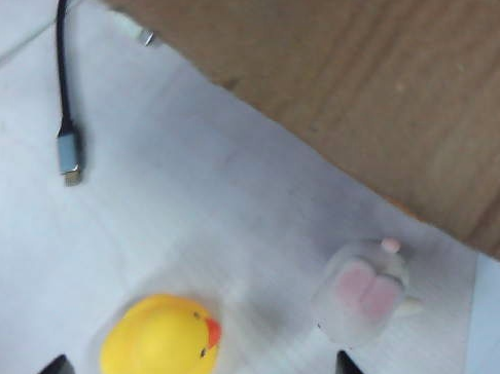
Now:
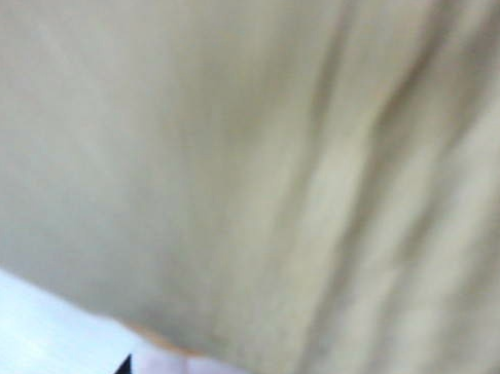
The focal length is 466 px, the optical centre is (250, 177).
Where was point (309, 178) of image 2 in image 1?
[494, 155]
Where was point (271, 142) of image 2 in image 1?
[481, 137]
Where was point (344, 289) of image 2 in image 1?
[499, 203]
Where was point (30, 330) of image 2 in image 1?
[233, 231]
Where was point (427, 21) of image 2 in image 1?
out of view
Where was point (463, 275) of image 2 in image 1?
out of view
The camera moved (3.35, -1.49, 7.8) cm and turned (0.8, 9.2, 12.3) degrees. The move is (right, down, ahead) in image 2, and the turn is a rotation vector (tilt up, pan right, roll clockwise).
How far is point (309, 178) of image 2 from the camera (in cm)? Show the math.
In image 1: (494, 155)
Lens distortion: small
Corrected for the turn = (494, 155) rotated by (-0.8, -9.2, -12.3) degrees = (397, 122)
Disparity in x = 397 - 309 = 88 px
Pixels from centre = 397 - 250 = 147 px
Depth = (focal length * move right - pixels from centre * move ahead) / disparity = (466 * 3.35 - 147 * 7.8) / 88 = (1561.1 - 1146.6) / 88 = 414.5 / 88 = 4.7 cm
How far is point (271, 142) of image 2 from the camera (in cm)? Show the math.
In image 1: (481, 137)
Lens distortion: small
Corrected for the turn = (481, 137) rotated by (-0.8, -9.2, -12.3) degrees = (382, 108)
Disparity in x = 382 - 271 = 111 px
Pixels from centre = 382 - 250 = 132 px
Depth = (focal length * move right - pixels from centre * move ahead) / disparity = (466 * 3.35 - 132 * 7.8) / 111 = (1561.1 - 1029.6) / 111 = 531.5 / 111 = 4.8 cm
